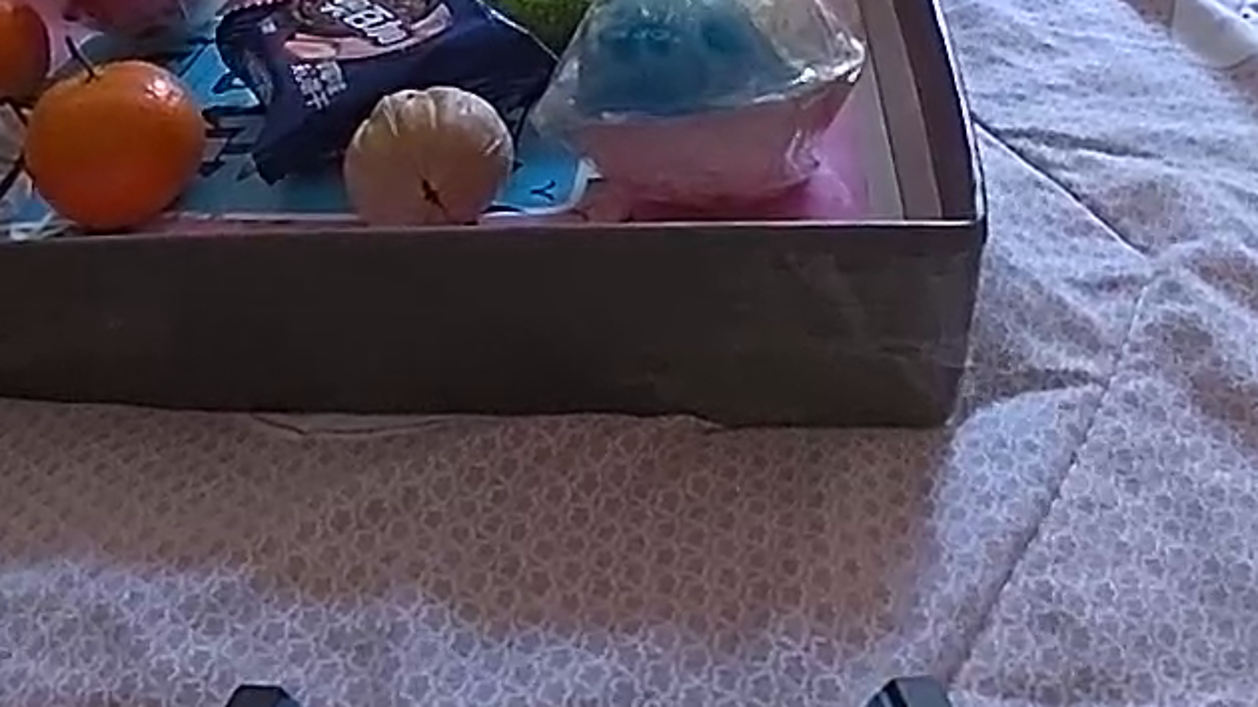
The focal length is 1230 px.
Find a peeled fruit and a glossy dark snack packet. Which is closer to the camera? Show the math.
Peeled fruit: pixel (428, 156), depth ≈ 22.1 cm
Glossy dark snack packet: pixel (368, 48), depth ≈ 25.9 cm
Comparison: 22.1 < 25.9
Closer to the camera: peeled fruit
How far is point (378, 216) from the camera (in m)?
0.229
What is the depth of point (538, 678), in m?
0.158
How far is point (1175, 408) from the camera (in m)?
0.191
